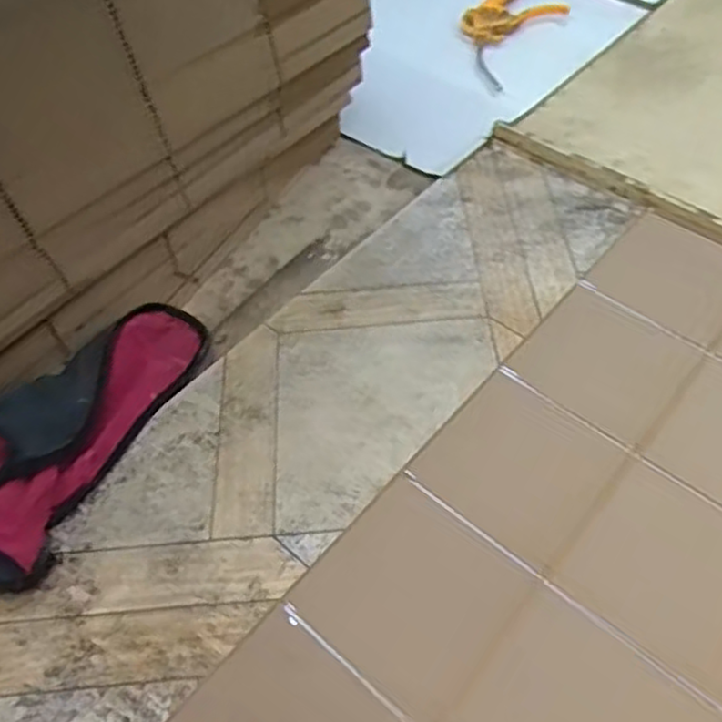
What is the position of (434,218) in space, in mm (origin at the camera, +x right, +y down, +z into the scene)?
(64, -124, 610)

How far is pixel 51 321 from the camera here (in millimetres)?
492

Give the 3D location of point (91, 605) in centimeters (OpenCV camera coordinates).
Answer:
(-15.6, 14.1, 42.3)

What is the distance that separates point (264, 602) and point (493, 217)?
36.8 centimetres

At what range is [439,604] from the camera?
1.348 ft

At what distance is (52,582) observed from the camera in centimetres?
42.7

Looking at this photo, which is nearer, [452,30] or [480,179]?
[480,179]

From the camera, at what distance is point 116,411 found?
486mm

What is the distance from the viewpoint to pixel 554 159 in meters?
0.643

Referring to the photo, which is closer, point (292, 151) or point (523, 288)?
point (523, 288)

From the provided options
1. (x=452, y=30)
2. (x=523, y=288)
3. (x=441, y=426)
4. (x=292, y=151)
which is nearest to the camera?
(x=441, y=426)

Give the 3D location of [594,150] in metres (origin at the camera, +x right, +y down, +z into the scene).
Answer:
(0.216, -0.194, 0.639)

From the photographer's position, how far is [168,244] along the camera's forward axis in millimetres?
556

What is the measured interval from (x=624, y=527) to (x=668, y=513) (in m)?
0.031

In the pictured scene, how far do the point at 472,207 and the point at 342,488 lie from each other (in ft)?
0.960

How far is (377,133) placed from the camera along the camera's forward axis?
0.709 metres

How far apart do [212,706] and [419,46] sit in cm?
72.4

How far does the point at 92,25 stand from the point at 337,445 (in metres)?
0.307

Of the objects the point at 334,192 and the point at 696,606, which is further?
the point at 334,192

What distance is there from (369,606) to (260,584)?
0.215 feet

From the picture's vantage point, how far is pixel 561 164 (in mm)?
639

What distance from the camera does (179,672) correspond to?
0.398 metres

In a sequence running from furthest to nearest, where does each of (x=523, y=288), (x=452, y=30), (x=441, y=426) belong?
(x=452, y=30) > (x=523, y=288) > (x=441, y=426)
